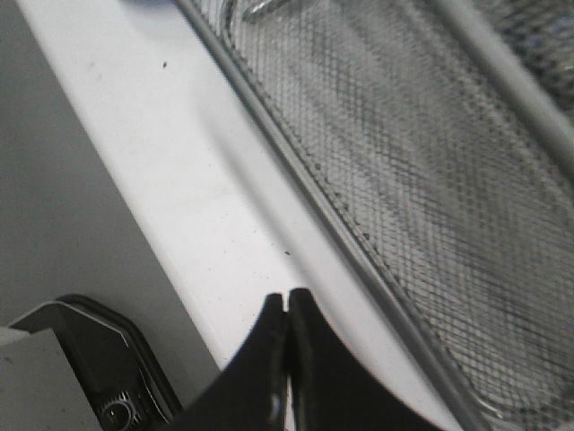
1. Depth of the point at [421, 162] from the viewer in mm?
258 millimetres.
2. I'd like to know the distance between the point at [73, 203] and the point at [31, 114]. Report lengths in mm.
262 millimetres.
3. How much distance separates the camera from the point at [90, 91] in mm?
280 millimetres.
